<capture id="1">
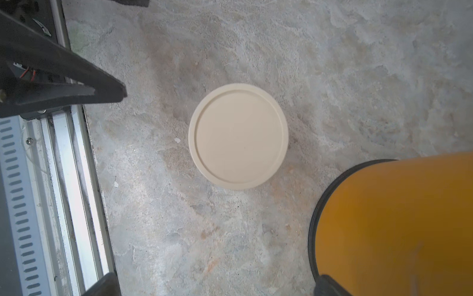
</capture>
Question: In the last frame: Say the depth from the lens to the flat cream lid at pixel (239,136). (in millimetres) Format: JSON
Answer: {"value_mm": 164}

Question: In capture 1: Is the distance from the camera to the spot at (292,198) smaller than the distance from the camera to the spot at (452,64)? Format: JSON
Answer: {"value": true}

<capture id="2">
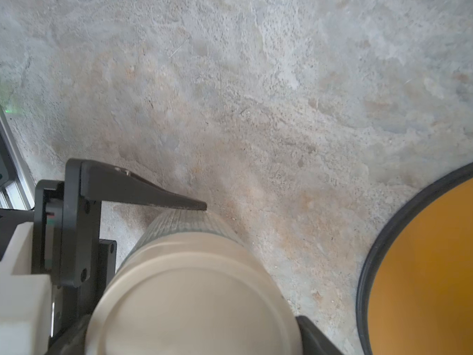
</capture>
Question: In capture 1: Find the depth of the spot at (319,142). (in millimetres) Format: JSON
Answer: {"value_mm": 322}

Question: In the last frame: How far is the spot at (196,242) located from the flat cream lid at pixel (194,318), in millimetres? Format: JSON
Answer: {"value_mm": 25}

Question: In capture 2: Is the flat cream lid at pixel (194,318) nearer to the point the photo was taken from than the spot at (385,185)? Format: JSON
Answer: {"value": true}

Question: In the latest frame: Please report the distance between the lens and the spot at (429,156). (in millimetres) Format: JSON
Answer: {"value_mm": 210}

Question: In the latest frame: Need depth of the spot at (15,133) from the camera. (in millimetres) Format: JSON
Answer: {"value_mm": 261}

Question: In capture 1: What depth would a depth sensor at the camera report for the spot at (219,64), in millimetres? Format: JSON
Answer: {"value_mm": 329}

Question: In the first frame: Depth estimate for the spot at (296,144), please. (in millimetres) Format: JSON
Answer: {"value_mm": 319}

